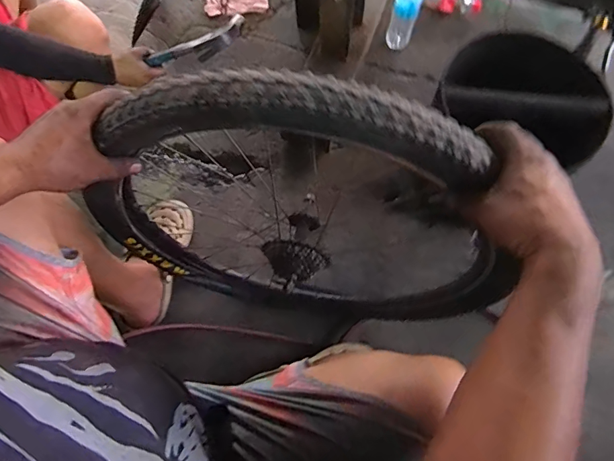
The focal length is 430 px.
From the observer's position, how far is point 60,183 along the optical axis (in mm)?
453

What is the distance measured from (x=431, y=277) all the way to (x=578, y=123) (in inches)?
15.19

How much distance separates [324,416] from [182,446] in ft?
0.489

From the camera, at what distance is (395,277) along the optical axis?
938 millimetres

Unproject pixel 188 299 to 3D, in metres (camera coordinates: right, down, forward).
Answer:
(-0.265, 0.154, 0.960)

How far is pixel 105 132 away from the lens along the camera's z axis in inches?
17.77

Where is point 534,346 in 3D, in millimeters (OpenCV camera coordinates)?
(171, 87, 322)

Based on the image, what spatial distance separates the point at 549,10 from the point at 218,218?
3.363ft

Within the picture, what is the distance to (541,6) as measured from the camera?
3.751ft

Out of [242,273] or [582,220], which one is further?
[242,273]

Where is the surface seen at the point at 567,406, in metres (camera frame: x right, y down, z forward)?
(0.194, 0.130, 0.319)

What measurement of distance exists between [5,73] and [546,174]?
1.000 meters

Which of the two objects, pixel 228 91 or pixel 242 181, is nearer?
pixel 228 91

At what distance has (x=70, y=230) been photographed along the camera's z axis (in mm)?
644

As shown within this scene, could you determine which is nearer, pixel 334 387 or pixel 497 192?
pixel 497 192

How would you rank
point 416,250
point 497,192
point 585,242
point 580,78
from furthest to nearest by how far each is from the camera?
point 416,250 > point 580,78 > point 497,192 > point 585,242

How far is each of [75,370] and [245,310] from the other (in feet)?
1.905

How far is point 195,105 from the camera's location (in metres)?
0.391

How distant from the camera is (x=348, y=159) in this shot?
3.421 feet

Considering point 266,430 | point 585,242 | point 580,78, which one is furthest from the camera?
point 580,78

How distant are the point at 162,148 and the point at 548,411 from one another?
0.981 metres

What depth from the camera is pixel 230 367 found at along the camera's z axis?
840mm

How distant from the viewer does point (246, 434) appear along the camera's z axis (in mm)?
470
